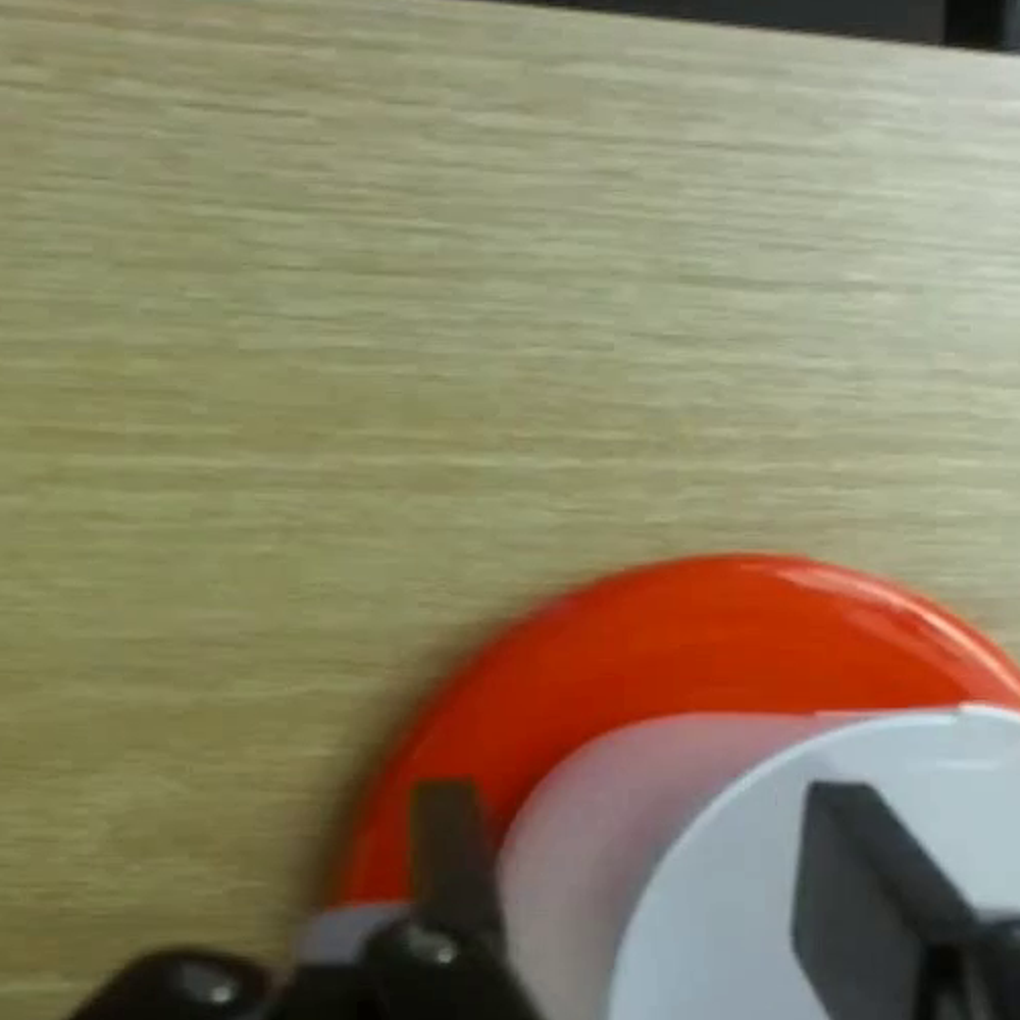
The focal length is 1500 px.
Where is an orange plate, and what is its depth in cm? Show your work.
Location: (735, 633)
Opposite edges: (379, 771), (954, 617)
Apparent size = sqrt((954 - 379)^2 + (771 - 617)^2) = 595 px
Actual size: about 10.0 cm
Distance = focal length * actual size / apparent size = 1500 * 10.0 / 595 = 25.2 cm
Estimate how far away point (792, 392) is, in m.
0.255
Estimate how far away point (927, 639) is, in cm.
25.0
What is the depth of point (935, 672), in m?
0.250
